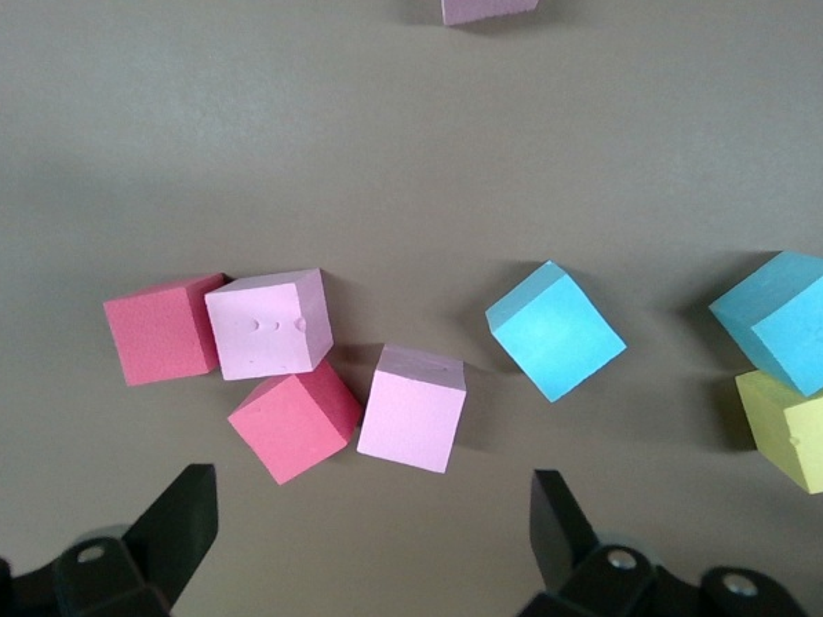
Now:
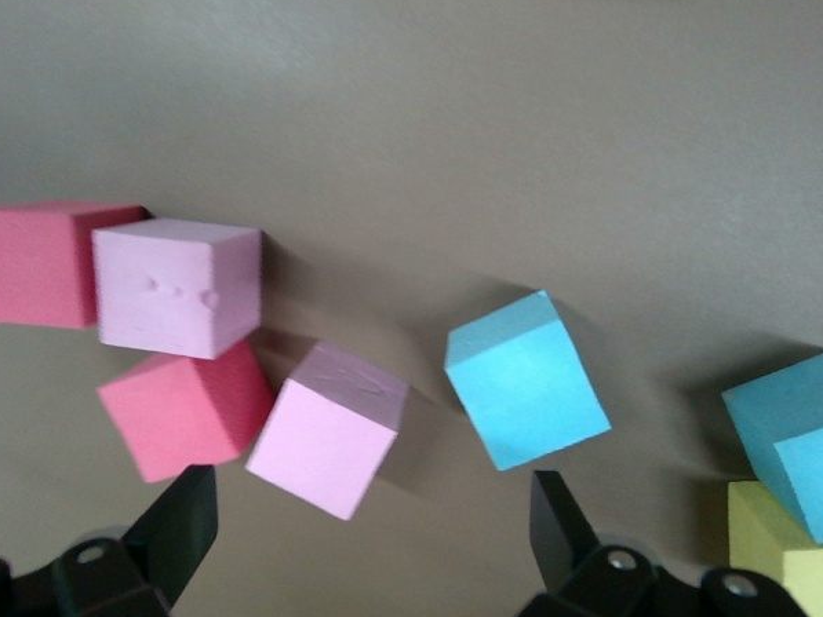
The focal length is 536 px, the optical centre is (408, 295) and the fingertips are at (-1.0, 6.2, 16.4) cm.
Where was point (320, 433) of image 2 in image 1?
[408, 407]
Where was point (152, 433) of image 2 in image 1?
[276, 442]
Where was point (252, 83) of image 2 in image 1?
[290, 159]
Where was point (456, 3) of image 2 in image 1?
[430, 65]
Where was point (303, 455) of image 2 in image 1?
[400, 428]
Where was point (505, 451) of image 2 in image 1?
[552, 385]
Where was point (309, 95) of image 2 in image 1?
[335, 157]
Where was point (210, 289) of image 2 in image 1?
[300, 317]
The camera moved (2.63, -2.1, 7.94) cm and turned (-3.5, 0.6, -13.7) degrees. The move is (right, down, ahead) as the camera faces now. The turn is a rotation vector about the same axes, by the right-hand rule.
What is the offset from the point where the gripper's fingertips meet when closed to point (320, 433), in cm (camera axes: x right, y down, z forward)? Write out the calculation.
Same point in image 1: (408, 407)
Lens distortion: small
Corrected for the turn = (408, 407) rotated by (3.5, -0.6, 13.7) degrees = (380, 370)
Parallax in y = 370 - 433 = -63 px
Pixels from centre = 370 - 295 = 75 px
Depth = (focal length · move down - pixels from centre · move ahead) / parallax = (536 · (-2.1) - 75 · 7.94) / (-63) = (-1125.6 - 595.5) / (-63) = -1721.1 / (-63) = 27.3 cm
Right of the camera = (x - centre x) · depth / focal length = (320 - 408) · 27.3 / 536 = -4.5 cm
Down from the camera = (y - centre y) · depth / focal length = (433 - 295) · 27.3 / 536 = 7.0 cm
From the fingertips = (right, down, depth) - fingertips = (-4.5, 7.0, 27.3) - (-1.0, 6.2, 16.4) = (-3.5, 0.8, 10.9) cm
If I closed now, would that point be between the fingertips? no
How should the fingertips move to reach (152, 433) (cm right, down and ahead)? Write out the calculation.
Same point in image 1: (276, 442)
Lens distortion: small
Corrected for the turn = (276, 442) rotated by (3.5, -0.6, 13.7) degrees = (245, 372)
Parallax in x = 245 - 152 = 93 px
Pixels from centre = 245 - 408 = -163 px
Depth = (focal length · move right - pixels from centre · move ahead) / parallax = (536 · 2.63 - (-163) · 7.94) / 93 = (1409.68 - (-1294.22)) / 93 = 2703.9 / 93 = 29.1 cm
Right of the camera ≈ -14.0 cm
Down from the camera ≈ 7.5 cm
From the fingertips = (right, down, depth) - fingertips = (-14.0, 7.5, 29.1) - (-1.0, 6.2, 16.4) = (-13.0, 1.3, 12.7) cm
If I closed now, would that point be between the fingertips? no
